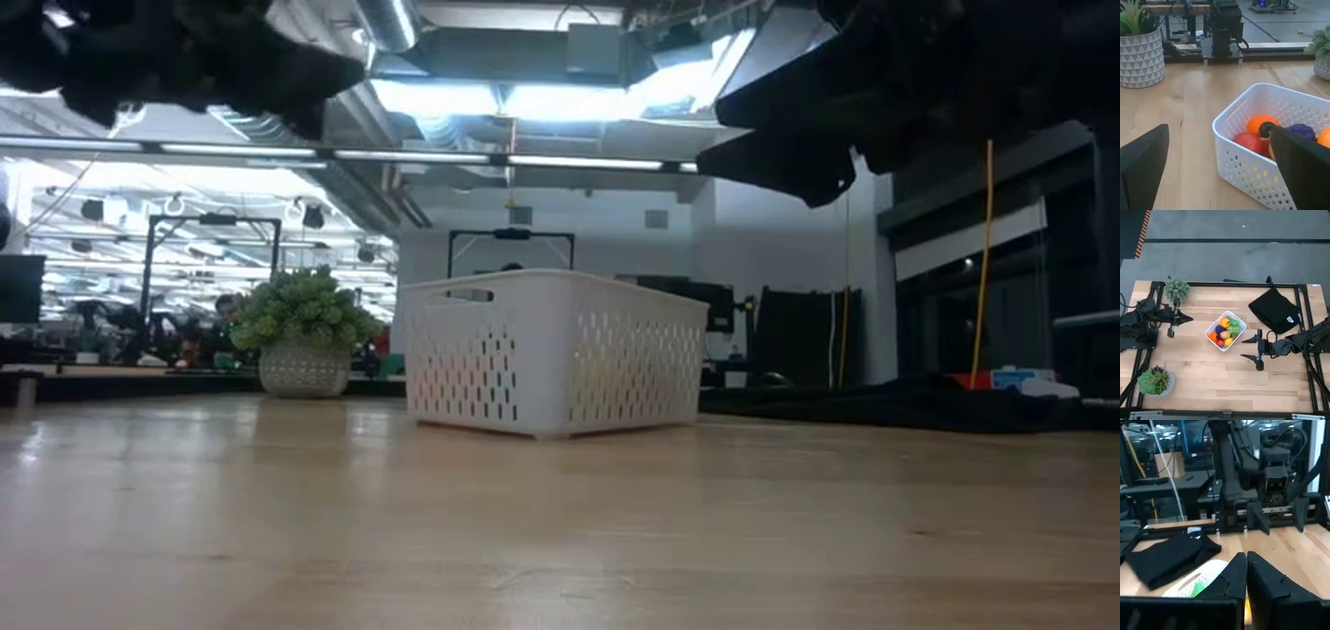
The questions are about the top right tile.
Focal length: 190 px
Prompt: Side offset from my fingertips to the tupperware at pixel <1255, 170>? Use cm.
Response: right: 4.5cm

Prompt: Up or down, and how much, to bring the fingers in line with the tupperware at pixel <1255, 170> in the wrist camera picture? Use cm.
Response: down: 8.1cm

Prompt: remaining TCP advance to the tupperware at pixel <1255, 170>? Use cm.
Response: 6.7cm

